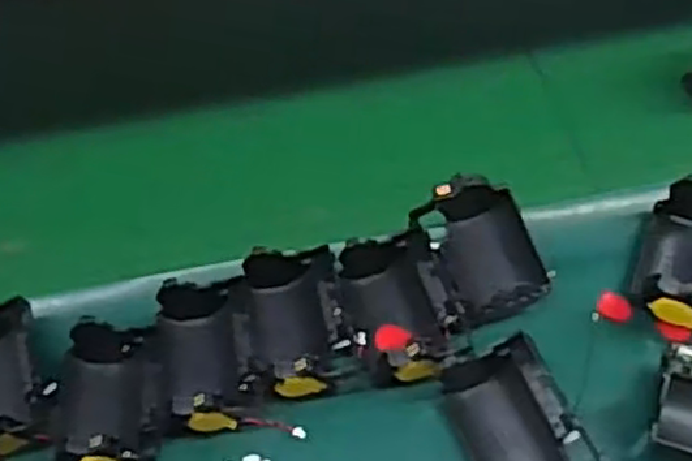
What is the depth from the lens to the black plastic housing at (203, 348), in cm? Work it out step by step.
Opposite edges: (193, 282), (214, 434)
Physical size across the line of sight ≈ 7.7 cm
Apparent size = sqrt((214 - 193)^2 + (434 - 282)^2) = 153 px
Focal length ≈ 930 px
Depth = focal length * physical size / apparent size = 930 * 7.7 / 153 = 46.8 cm
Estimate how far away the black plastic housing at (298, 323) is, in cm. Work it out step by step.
Opposite edges: (285, 252), (304, 400)
Physical size across the line of sight ≈ 7.7 cm
Apparent size = sqrt((304 - 285)^2 + (400 - 252)^2) = 149 px
Depth = focal length * physical size / apparent size = 930 * 7.7 / 149 = 48.1 cm
